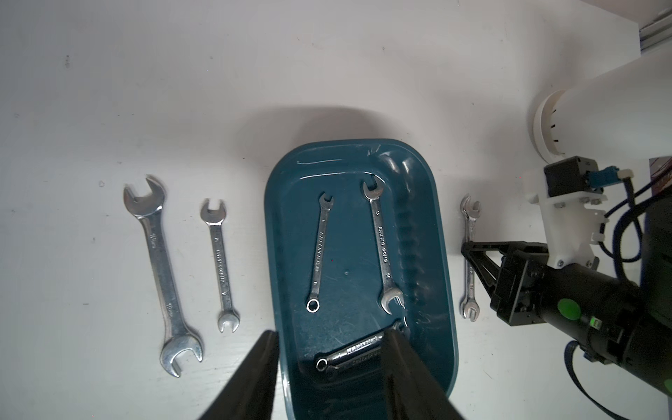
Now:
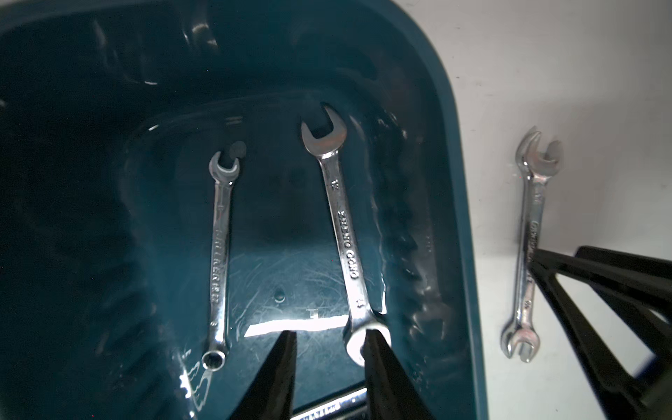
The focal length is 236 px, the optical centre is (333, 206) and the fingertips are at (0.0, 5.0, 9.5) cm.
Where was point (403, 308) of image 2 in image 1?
[410, 282]
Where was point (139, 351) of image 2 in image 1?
[282, 295]
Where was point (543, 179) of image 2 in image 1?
[473, 219]
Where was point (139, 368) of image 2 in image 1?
[282, 304]
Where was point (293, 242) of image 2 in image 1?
[355, 242]
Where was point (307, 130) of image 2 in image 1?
[366, 186]
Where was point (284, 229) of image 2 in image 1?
[351, 234]
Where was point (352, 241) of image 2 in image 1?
[384, 242]
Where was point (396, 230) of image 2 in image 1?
[407, 237]
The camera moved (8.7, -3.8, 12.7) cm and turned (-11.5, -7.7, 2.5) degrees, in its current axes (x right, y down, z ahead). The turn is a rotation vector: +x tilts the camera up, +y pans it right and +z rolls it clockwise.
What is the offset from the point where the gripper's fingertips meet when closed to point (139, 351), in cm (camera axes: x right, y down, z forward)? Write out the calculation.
Same point in image 1: (282, 295)
Lens distortion: small
Corrected for the turn = (282, 295) rotated by (11.5, 7.7, -2.5) degrees = (319, 244)
Parallax in x = 319 − 139 = 180 px
Pixels from centre = 319 − 333 = -14 px
Depth = (focal length × move right − pixels from centre × move ahead) ÷ parallax = (236 × 8.7 − (-14) × 12.7) ÷ 180 = (2053.2 − (-177.8)) ÷ 180 = 2231 ÷ 180 = 12.4 cm
Right of the camera ≈ -10.2 cm
Down from the camera ≈ 7.2 cm
Offset = (right, down, depth) − fingertips = (-10.2, 7.2, 12.4) − (0.0, 5.0, 9.5) = (-10.2, 2.2, 2.9) cm
Between the fingers? no
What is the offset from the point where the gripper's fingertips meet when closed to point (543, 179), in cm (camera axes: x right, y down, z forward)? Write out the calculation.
Same point in image 1: (473, 219)
Lens distortion: small, but non-square pixels can throw off triangulation
Depth ≈ 15.9 cm
Right of the camera = (x − centre x) × depth ÷ focal length = (543 − 333) × 15.9 ÷ 236 = 14.1 cm
Down from the camera = (y − centre y) × depth ÷ focal length = (179 − 206) × 15.9 ÷ 236 = -1.8 cm
Offset = (right, down, depth) − fingertips = (14.1, -1.8, 15.9) − (0.0, 5.0, 9.5) = (14.1, -6.8, 6.4) cm
Between the fingers? no
